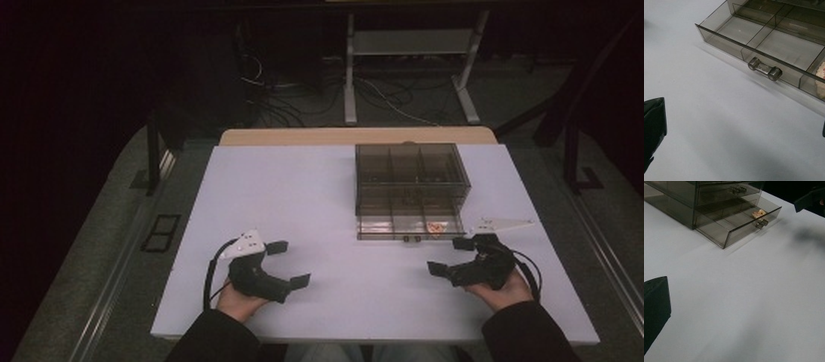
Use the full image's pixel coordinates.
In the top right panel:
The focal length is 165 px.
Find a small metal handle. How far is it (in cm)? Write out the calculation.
Pixel: (764, 68)
Edges: (749, 61), (779, 76)
Apparent size = sqrt((779 - 749)**2 + (76 - 61)**2) = 34 px
Real size ~ 3.4 cm
Depth = focal length * real size / apparent size = 165 * 3.4 / 34 = 16.5 cm
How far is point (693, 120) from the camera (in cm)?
17.3
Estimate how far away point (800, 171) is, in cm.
12.3
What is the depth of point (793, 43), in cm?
19.2
